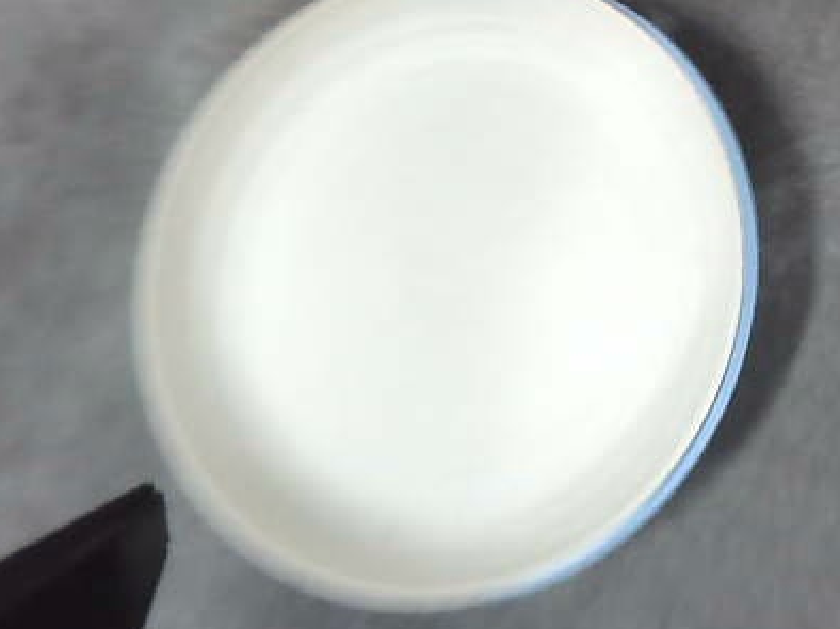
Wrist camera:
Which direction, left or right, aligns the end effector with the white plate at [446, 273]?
left
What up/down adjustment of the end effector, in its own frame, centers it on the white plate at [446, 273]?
down 1.6 inches
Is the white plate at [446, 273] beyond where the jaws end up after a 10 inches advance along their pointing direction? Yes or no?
no
